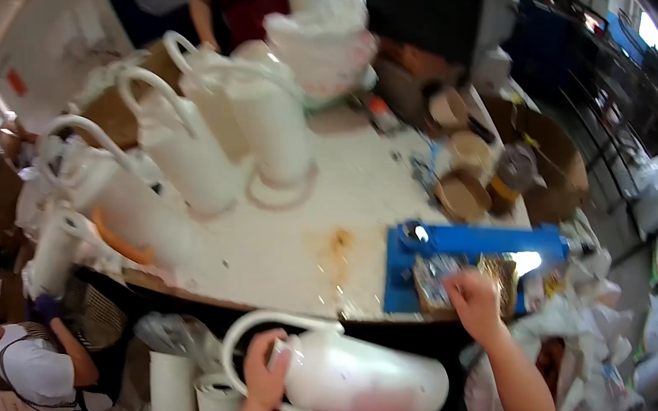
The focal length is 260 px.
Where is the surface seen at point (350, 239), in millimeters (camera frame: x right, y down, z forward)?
(51, 79, 596)

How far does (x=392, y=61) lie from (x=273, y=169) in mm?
477

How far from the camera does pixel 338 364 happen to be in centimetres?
35.2

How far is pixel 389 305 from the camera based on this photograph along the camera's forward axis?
1.629ft

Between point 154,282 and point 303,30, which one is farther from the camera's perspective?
point 154,282

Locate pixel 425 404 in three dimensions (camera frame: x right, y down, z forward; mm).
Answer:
(187, 367, 348)

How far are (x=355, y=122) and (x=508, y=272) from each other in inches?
24.22

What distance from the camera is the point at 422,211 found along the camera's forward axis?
619 millimetres

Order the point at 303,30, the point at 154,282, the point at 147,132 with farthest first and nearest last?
the point at 154,282 → the point at 303,30 → the point at 147,132

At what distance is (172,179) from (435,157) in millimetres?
726

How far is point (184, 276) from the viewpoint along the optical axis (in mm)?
576

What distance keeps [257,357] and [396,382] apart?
23.8 centimetres

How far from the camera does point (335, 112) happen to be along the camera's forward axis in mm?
834

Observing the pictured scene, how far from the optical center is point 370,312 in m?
0.498

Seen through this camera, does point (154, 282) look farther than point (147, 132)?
Yes

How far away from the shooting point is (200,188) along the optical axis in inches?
24.44

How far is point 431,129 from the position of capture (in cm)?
72.2

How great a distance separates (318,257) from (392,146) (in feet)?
1.290

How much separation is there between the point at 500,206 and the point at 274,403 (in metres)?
0.693

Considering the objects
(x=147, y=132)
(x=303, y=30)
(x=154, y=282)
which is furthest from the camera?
(x=154, y=282)

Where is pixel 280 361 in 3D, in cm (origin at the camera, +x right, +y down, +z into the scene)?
(-7.4, 24.3, 34.5)

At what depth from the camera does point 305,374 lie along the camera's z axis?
331mm
